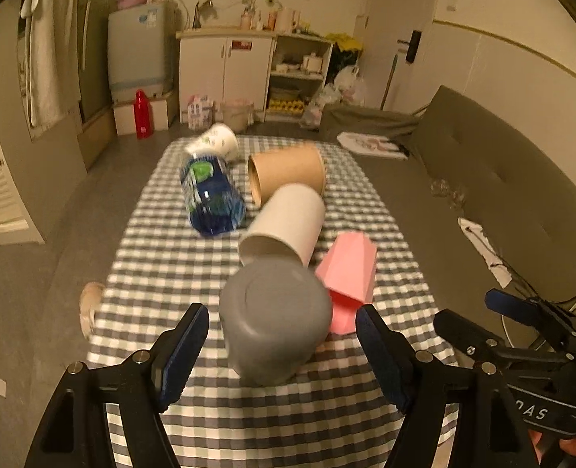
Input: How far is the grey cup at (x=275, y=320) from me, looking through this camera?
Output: The distance between the lens and the grey cup at (x=275, y=320) is 0.125 m.
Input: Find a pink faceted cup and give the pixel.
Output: (x=349, y=277)
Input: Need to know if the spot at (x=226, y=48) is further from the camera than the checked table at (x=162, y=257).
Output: yes
